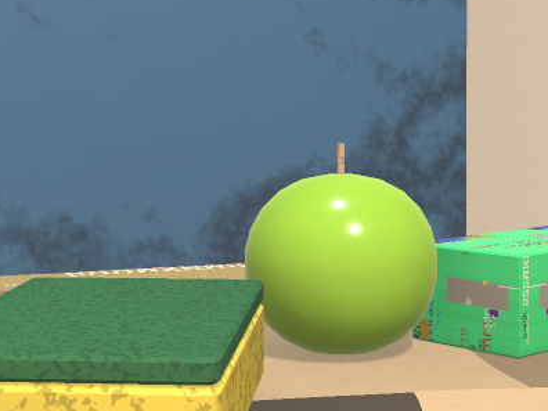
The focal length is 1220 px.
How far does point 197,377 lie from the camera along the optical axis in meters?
0.26

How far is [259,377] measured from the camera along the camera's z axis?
357mm

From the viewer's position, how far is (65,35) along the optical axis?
2.810ft

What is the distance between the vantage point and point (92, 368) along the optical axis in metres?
0.27

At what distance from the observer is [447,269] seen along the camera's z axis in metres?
0.41

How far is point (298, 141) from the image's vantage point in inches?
36.35

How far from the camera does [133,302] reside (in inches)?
13.06
